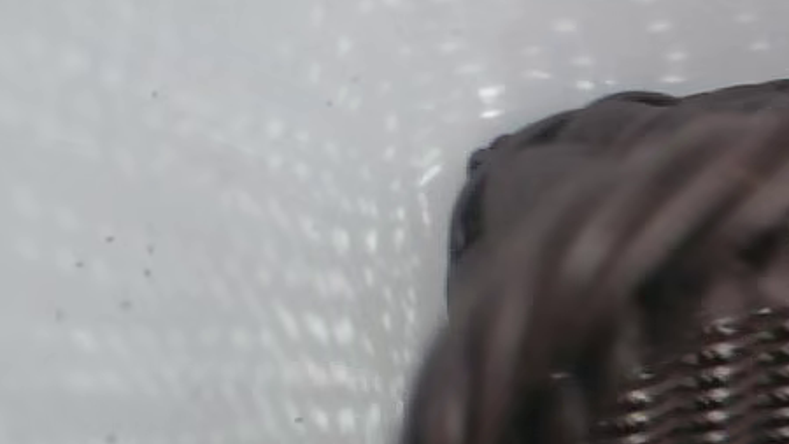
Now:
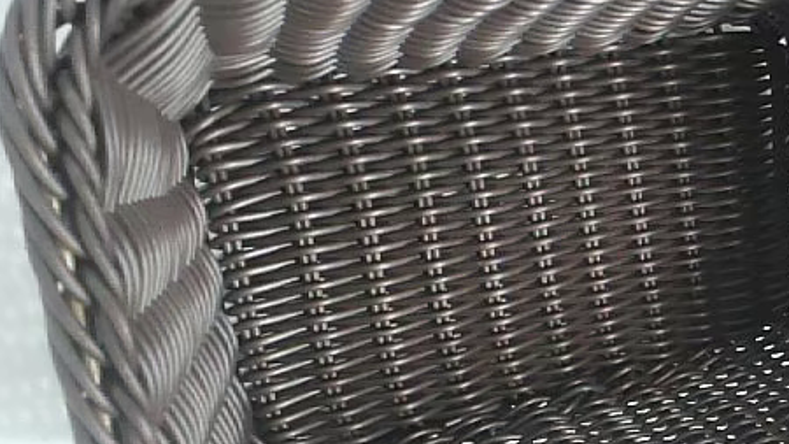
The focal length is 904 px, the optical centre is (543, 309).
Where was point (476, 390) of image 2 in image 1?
out of view
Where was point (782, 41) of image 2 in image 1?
out of view
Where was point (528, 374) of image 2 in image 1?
out of view
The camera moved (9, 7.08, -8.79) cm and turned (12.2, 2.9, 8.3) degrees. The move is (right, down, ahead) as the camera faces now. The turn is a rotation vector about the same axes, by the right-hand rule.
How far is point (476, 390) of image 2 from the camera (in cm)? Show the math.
Same point in image 1: out of view, so can't triangulate
Estimated depth ≈ 31.8 cm
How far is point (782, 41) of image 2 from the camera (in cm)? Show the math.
Same point in image 1: out of view, so can't triangulate
Estimated depth ≈ 34.3 cm
